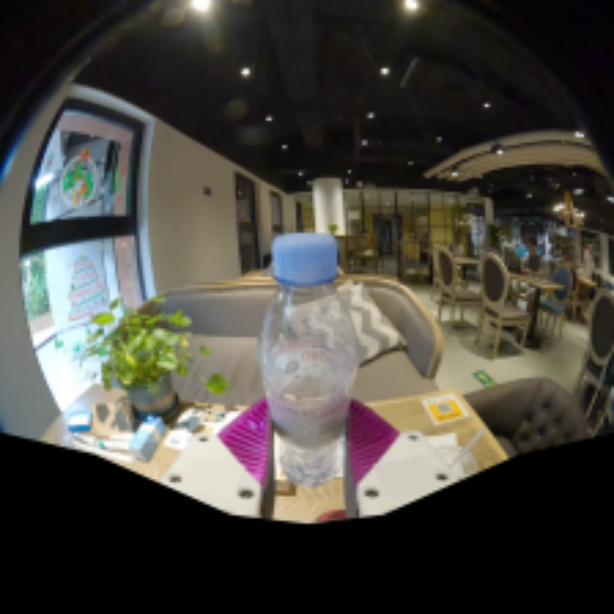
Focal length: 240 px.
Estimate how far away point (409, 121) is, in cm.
251.4
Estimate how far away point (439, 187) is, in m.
4.70
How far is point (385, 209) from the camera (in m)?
5.52
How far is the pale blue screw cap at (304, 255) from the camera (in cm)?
8.3
